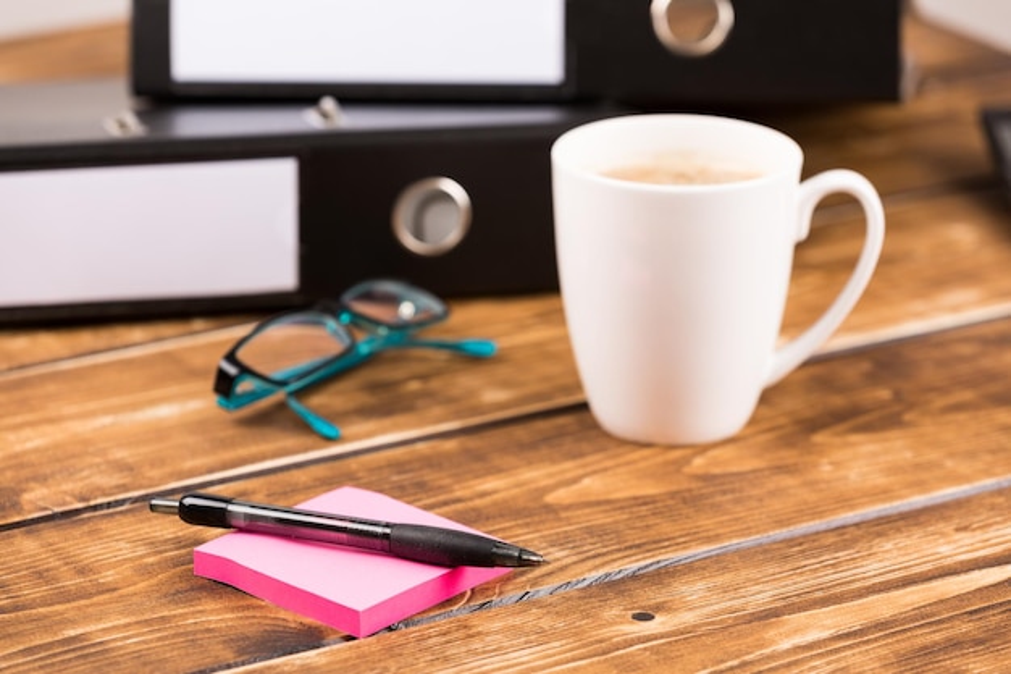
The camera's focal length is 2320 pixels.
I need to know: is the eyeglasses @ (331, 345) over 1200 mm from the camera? nope
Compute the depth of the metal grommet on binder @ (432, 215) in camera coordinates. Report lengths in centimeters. about 97.0 cm
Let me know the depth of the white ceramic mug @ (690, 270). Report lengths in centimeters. about 82.3 cm
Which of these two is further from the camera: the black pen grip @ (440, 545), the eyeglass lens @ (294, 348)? the eyeglass lens
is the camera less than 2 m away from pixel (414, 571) yep
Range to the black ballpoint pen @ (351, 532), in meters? about 0.772 m
